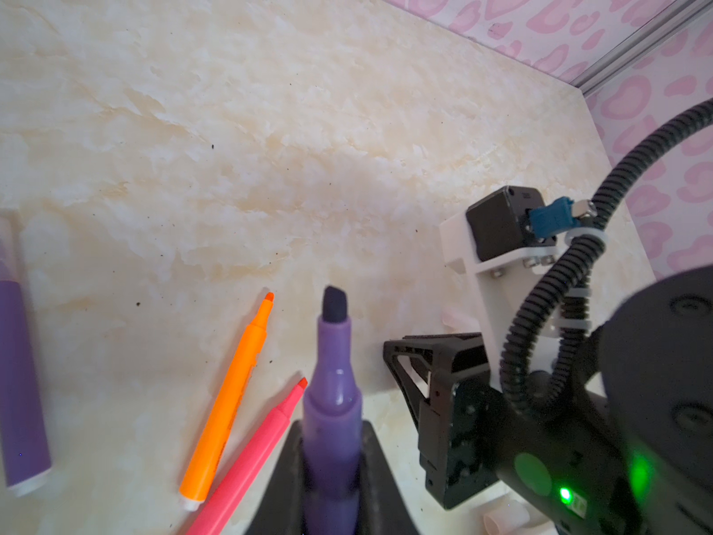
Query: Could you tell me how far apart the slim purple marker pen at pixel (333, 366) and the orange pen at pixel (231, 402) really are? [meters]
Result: 0.139
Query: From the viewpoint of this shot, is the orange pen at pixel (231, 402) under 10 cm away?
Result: No.
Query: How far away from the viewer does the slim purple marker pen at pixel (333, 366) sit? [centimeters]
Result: 6.9
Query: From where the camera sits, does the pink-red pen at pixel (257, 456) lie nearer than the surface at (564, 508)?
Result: No.
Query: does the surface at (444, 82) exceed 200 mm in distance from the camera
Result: Yes.
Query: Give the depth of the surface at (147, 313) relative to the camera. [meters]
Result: 0.177
